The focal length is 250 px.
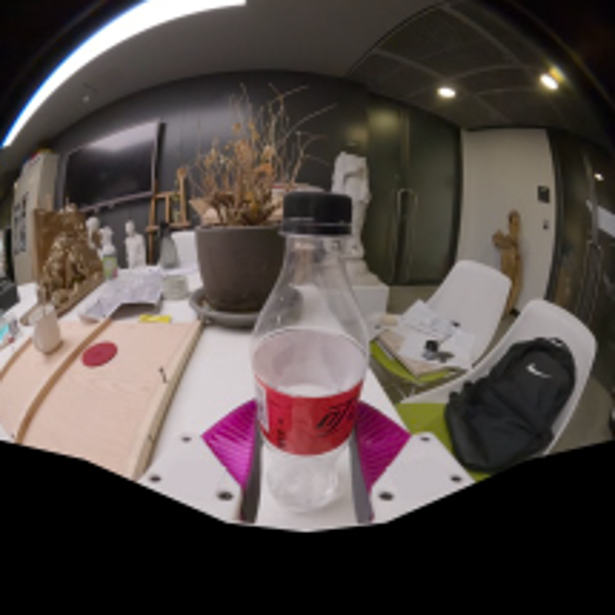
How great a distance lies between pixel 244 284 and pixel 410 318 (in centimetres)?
91.0

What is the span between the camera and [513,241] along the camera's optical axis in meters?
2.073

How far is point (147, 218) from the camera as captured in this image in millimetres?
2108

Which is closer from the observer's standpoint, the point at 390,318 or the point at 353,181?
the point at 390,318

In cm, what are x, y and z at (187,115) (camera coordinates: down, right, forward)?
(-201.9, -127.2, 178.6)

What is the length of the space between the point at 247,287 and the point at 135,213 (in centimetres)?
250.2

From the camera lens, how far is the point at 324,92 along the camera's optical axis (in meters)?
1.980

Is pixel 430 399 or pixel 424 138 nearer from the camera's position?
pixel 430 399

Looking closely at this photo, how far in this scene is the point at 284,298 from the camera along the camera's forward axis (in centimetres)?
11.1

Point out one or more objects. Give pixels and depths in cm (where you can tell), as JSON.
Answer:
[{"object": "white table", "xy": [193, 416], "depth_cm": 27.2}, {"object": "wooden board", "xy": [107, 401], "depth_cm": 25.2}, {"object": "clear bottle", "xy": [313, 344]}, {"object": "potted plant", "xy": [244, 258], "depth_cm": 46.0}]

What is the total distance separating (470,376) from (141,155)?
310.9 centimetres

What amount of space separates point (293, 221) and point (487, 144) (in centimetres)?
412.2

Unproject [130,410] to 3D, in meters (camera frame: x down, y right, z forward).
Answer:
(0.141, -0.242, 0.253)

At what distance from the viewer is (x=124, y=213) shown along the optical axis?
2.000m

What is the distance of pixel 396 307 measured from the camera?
2597 mm

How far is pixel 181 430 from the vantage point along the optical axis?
24.6 cm

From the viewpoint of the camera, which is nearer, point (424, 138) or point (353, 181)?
point (353, 181)

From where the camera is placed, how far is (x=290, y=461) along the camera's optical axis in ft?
0.420
